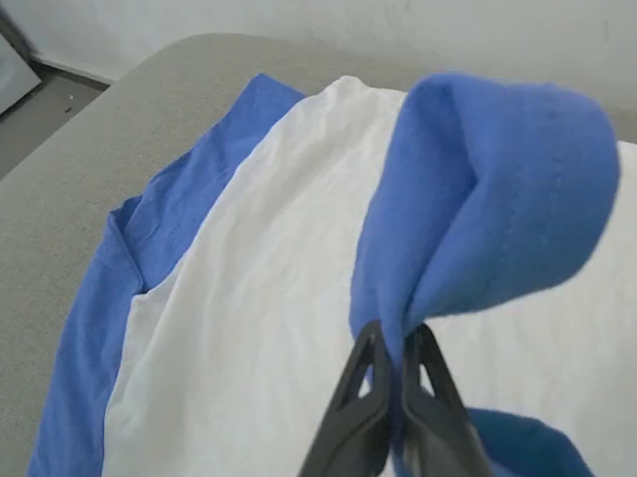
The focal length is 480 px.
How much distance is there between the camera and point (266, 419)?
10.59 inches

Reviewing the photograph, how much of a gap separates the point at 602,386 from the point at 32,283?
434mm

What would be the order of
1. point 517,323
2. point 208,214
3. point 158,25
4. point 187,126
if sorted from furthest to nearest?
point 158,25, point 187,126, point 208,214, point 517,323

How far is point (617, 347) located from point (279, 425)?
0.603 feet

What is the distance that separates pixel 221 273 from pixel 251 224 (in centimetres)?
4.4

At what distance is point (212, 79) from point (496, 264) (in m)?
0.53

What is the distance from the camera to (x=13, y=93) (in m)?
1.79

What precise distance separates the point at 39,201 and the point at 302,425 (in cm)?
38.9

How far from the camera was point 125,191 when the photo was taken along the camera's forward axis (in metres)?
0.46

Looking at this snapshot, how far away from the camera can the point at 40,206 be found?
50.8cm

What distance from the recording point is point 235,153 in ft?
1.41

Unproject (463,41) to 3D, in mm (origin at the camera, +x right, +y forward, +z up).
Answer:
(161, 532, 220)

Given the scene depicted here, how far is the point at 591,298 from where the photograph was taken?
242 mm

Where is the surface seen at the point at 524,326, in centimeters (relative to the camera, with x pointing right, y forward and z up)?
(11.1, 24.4, -4.8)

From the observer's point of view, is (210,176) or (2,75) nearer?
(210,176)

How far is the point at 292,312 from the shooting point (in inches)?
11.97

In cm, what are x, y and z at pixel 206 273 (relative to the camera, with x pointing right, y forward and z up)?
(-7.6, 34.9, -2.5)

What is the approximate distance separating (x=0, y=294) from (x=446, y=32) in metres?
0.51

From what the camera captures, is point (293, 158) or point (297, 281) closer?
point (297, 281)

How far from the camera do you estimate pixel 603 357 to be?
220 mm

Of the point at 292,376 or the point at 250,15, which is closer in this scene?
the point at 292,376

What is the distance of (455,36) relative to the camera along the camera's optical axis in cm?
53.4

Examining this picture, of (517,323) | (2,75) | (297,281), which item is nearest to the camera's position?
(517,323)
